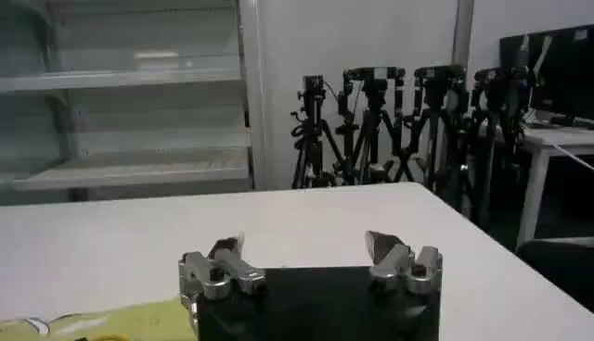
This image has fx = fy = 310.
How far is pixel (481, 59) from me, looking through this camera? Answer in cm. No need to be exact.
169
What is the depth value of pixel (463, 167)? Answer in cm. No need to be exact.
118
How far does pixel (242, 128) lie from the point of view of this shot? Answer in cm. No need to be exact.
151
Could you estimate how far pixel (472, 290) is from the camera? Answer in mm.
385
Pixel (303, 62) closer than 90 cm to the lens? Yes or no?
No
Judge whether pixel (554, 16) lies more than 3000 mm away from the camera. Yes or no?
No
